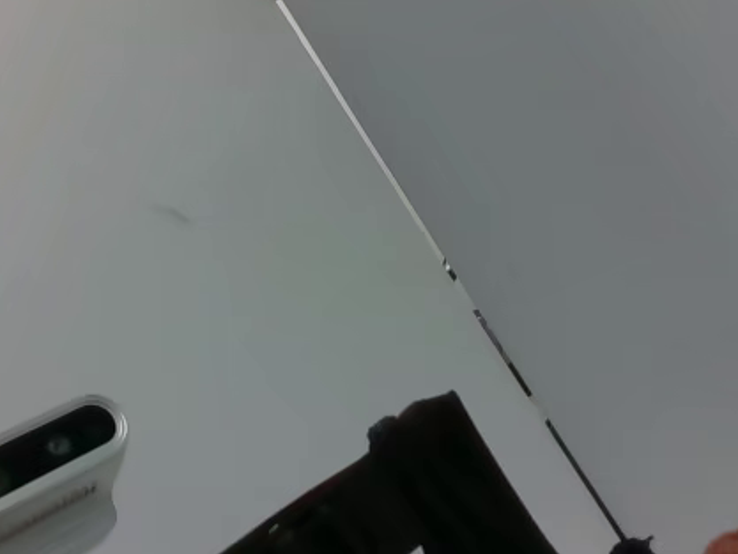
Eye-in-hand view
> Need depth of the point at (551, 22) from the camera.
approximately 0.65 m
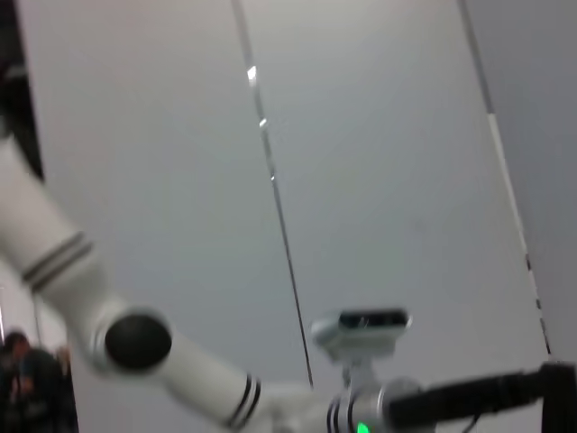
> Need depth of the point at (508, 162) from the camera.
approximately 0.99 m
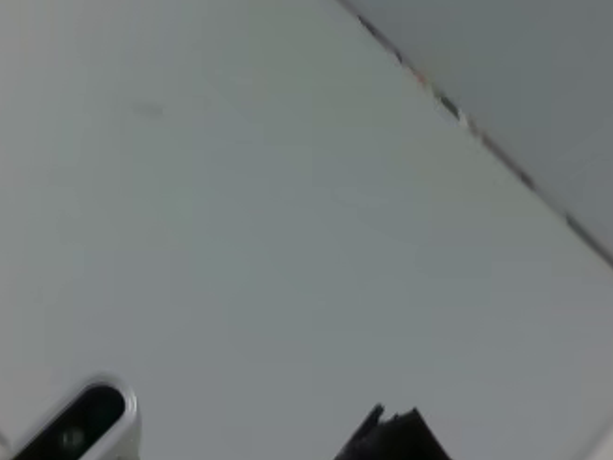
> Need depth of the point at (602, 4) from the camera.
approximately 0.67 m
